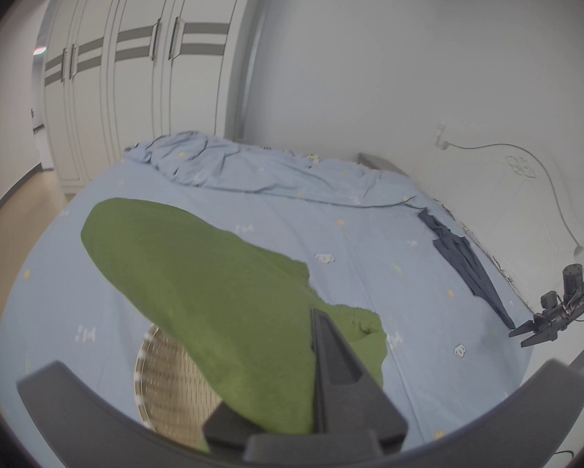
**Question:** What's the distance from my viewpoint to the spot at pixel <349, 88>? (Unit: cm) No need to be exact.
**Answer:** 120 centimetres

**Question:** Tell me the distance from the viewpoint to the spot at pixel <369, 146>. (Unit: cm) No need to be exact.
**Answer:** 159 centimetres

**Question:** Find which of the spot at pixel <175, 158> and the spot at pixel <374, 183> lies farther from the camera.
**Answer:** The spot at pixel <374, 183>

